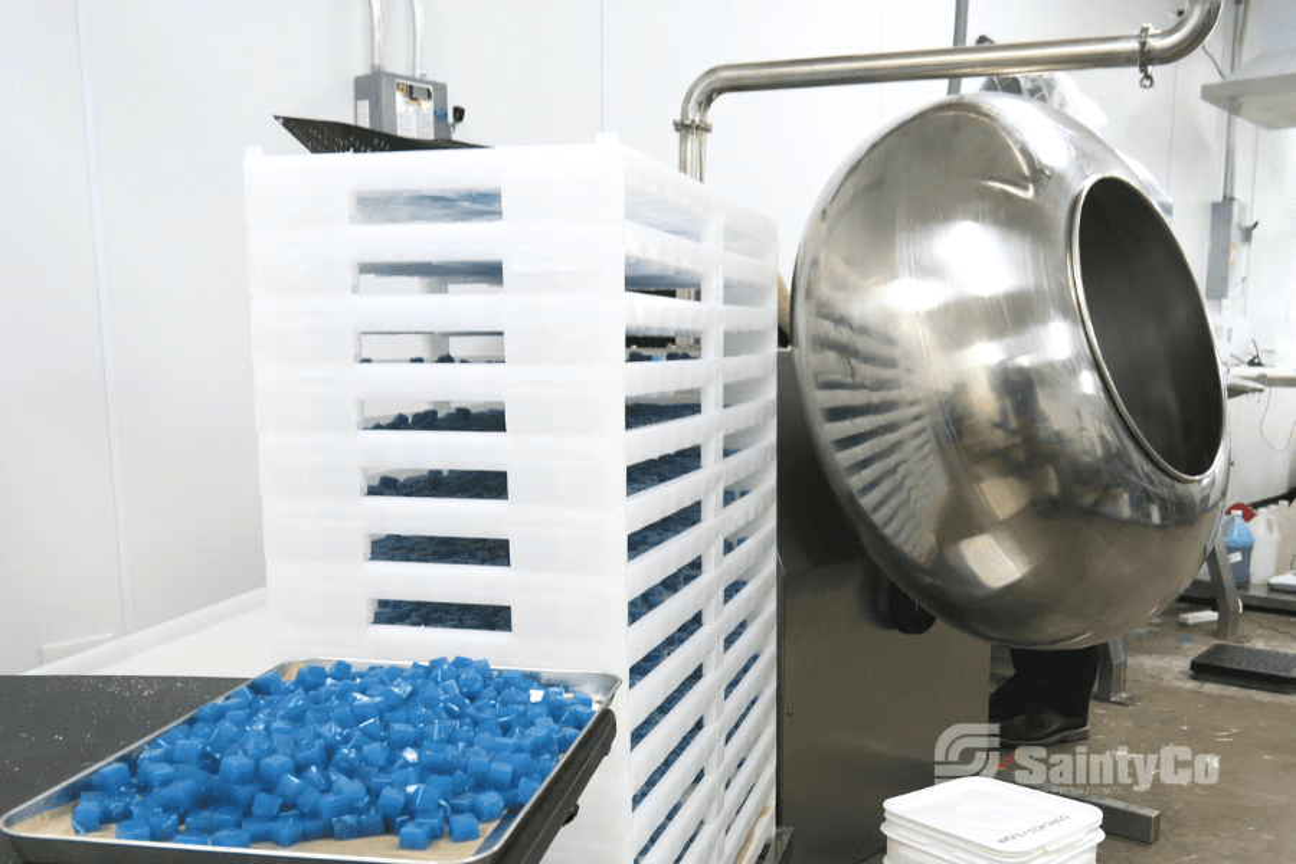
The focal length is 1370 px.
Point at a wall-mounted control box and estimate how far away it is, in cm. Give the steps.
Position in the image: (402, 105)
Edge pixels: (356, 94), (450, 118)
Apparent span = √((450 − 356)² + (118 − 94)²) = 97 px
Actual span ≈ 20.5 cm
Distance from the camera = focal length × actual span / apparent span = 1370 × 20.5 / 97 = 289.5 cm
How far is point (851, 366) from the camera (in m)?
2.306
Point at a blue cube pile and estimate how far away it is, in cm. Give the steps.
Position in the image: (344, 761)
Edge pixels: (77, 804), (591, 717)
Apparent span = √((591 − 77)² + (804 − 717)²) = 521 px
Actual span ≈ 54.0 cm
Distance from the camera = focal length × actual span / apparent span = 1370 × 54.0 / 521 = 142.0 cm
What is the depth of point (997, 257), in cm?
218.7
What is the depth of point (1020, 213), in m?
2.208
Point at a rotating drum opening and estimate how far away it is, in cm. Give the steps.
Position in the image: (1146, 327)
Edge pixels: (1100, 177), (1195, 477)
Apparent span = √((1195 − 1100)² + (477 − 177)²) = 315 px
Actual span ≈ 59.7 cm
Distance from the camera = focal length × actual span / apparent span = 1370 × 59.7 / 315 = 259.6 cm
